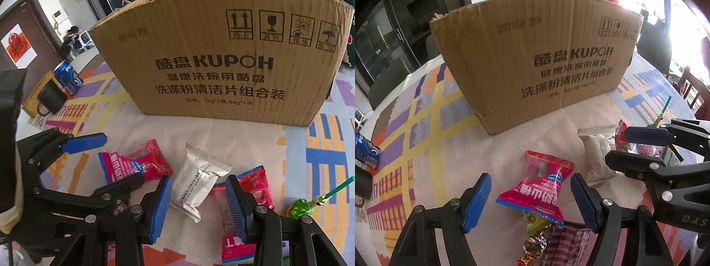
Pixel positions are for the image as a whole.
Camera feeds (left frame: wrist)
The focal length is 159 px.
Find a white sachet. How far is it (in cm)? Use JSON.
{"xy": [196, 186], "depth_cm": 13.2}
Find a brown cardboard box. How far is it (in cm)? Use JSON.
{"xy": [222, 61], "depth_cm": 11.6}
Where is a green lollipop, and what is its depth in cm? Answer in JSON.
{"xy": [304, 206], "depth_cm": 10.0}
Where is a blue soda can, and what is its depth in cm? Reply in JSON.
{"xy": [68, 79], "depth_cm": 32.5}
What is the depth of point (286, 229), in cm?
6.3
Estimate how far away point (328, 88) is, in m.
0.100
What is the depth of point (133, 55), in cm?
12.5
